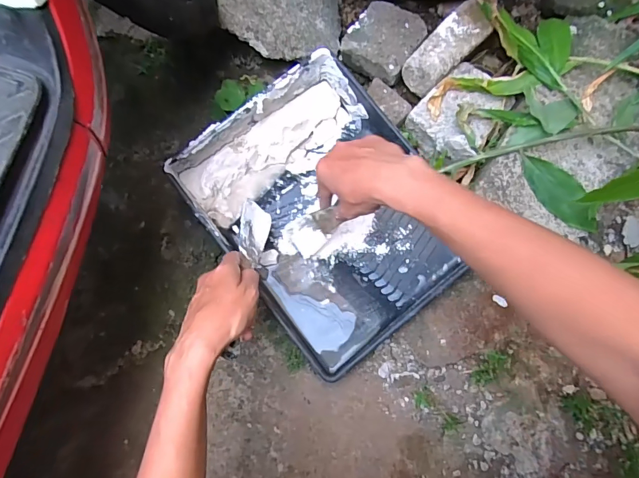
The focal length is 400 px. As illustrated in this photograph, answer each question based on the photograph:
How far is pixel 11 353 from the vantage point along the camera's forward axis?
9.93 inches

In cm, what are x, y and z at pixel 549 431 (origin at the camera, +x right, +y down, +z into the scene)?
(29.8, 24.9, 52.1)

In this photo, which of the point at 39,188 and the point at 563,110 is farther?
the point at 563,110

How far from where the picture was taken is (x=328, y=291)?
1.781 feet

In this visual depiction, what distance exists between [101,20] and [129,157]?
26.8 cm

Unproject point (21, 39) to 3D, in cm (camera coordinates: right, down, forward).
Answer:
(-21.2, -14.2, 28.6)

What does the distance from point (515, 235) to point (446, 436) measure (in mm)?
356

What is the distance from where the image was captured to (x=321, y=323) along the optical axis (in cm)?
53.3

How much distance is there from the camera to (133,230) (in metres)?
0.57

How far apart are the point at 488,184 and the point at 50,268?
0.47m

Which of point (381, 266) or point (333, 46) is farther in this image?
point (333, 46)

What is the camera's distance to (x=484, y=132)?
570mm

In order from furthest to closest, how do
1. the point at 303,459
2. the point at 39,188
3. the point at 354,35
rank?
the point at 354,35, the point at 303,459, the point at 39,188

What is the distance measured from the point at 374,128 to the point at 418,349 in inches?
12.16

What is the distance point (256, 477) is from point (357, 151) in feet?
1.36

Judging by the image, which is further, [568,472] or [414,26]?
[414,26]

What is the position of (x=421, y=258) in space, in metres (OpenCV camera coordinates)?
(0.137, 0.026, 0.540)

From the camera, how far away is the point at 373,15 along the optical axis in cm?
65.2

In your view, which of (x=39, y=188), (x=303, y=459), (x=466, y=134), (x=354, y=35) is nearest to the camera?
(x=39, y=188)

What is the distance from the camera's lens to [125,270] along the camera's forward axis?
54.8cm

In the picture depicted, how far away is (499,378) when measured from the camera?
1.754ft

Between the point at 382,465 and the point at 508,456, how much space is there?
163mm

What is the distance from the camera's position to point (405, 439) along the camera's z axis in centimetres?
51.6
